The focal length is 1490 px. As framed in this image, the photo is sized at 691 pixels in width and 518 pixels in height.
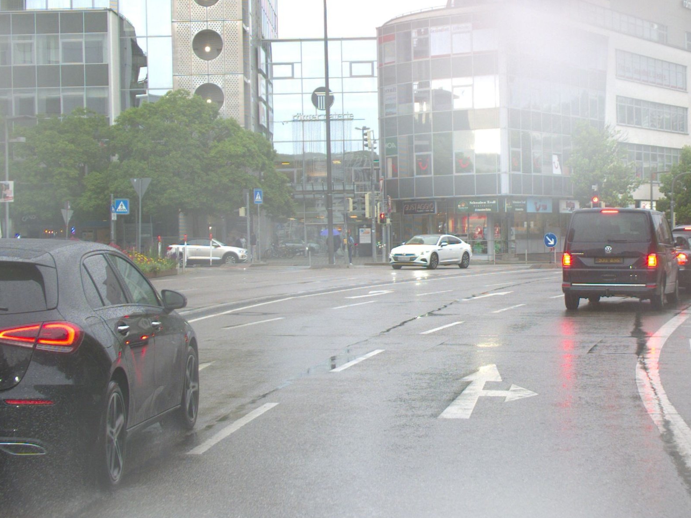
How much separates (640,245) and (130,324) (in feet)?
68.2

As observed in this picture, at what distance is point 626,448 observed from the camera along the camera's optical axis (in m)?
9.83

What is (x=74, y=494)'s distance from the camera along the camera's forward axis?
7575mm

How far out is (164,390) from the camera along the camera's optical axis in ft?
25.4

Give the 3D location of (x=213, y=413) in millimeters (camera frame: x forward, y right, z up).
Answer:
(11729, -1037, -1205)

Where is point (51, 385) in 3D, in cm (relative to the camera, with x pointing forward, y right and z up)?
(753, -148, -63)

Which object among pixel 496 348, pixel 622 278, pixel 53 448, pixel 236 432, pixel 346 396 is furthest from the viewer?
pixel 622 278

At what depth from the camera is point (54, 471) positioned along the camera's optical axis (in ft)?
25.4

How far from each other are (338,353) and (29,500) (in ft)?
33.3

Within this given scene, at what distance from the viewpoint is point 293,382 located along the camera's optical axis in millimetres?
14034

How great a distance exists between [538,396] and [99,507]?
6.07 m

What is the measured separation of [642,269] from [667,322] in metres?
5.07

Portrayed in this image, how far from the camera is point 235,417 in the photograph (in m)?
11.5

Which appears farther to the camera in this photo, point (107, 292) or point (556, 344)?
point (556, 344)

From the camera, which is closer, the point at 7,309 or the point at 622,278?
the point at 7,309

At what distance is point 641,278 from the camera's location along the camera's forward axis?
90.1ft

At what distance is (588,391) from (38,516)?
685cm

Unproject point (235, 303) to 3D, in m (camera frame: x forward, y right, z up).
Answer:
(27.76, -2.05, -0.82)

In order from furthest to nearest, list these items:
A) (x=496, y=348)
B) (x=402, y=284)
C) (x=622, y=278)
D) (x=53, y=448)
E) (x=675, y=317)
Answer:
1. (x=402, y=284)
2. (x=622, y=278)
3. (x=675, y=317)
4. (x=496, y=348)
5. (x=53, y=448)

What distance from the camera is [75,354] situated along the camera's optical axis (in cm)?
758

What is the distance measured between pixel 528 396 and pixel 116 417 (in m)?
6.09

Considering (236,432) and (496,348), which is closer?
(236,432)

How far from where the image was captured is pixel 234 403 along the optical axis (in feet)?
40.6
